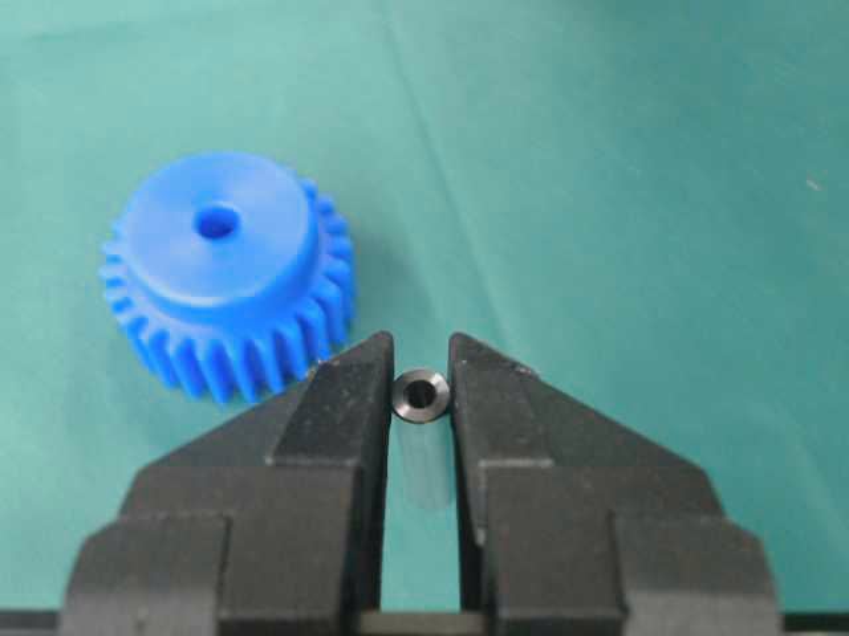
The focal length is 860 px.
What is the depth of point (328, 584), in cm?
8.0
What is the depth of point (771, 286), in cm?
30.8
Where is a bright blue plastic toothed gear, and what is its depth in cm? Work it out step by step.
Pixel: (228, 270)
Edges: (129, 336), (335, 211)
Size in the image = √((335 − 129)² + (336 − 211)²) = 241 px
Real size ≈ 7.8 cm
Distance from the camera = focal length × real size / size in the image = 860 × 7.8 / 241 = 27.8 cm
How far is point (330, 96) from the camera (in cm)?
35.9
